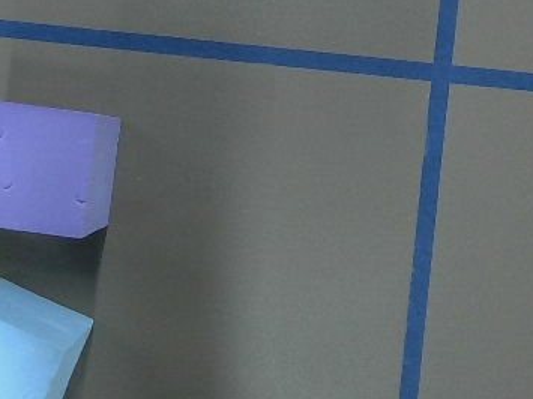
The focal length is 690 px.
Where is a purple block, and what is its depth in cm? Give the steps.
Location: (39, 170)
Opposite edges: (31, 232), (48, 109)
Apparent size = √((48 - 31)² + (232 - 109)²) = 124 px
Real size ≈ 5.9 cm
Depth = focal length × real size / apparent size = 690 × 5.9 / 124 = 32.8 cm
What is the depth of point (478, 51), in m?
0.38
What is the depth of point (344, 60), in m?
0.38
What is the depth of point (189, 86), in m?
0.39
